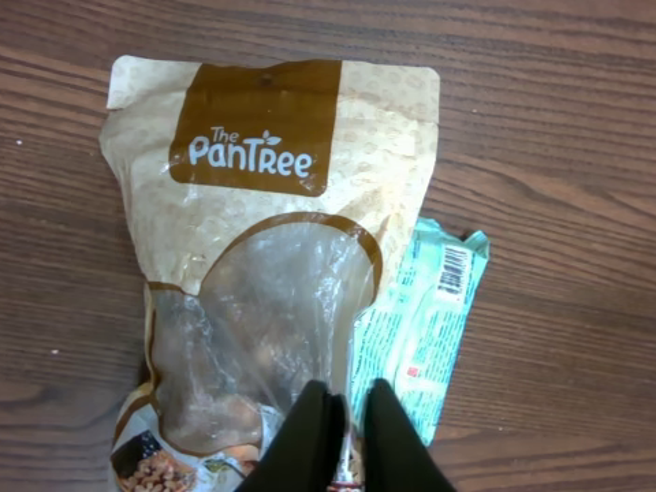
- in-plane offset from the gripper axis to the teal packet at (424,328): Right 0.05 meters and down 0.07 meters
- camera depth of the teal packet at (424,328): 0.24 meters
